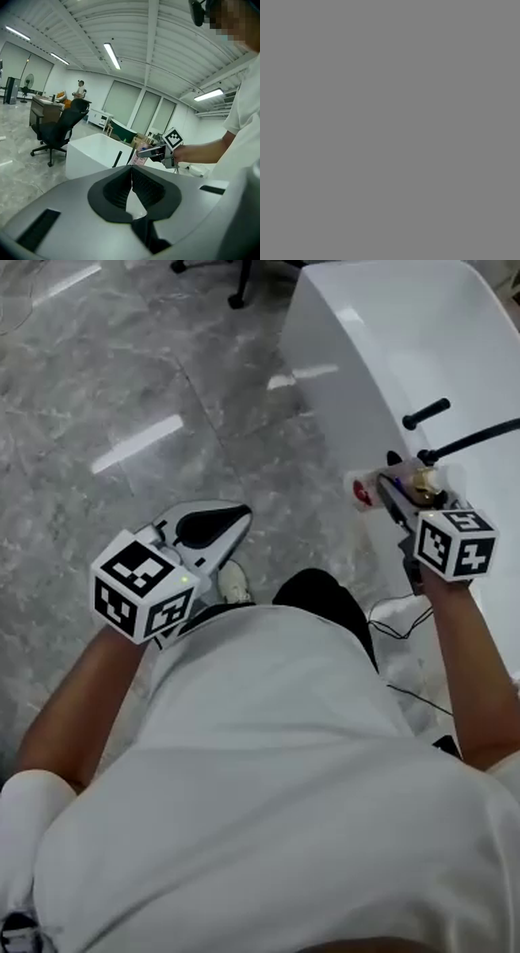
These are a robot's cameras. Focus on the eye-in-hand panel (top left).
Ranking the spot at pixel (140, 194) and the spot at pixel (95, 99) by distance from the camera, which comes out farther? Comparing the spot at pixel (140, 194) with the spot at pixel (95, 99), the object at greater depth is the spot at pixel (95, 99).
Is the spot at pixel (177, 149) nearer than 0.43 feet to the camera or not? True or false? false
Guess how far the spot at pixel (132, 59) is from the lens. The distance from the camera to the spot at pixel (132, 59) comes out to 6.0 feet.
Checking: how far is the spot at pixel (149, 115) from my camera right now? From the viewpoint of this photo, the spot at pixel (149, 115) is 12.0 feet away.
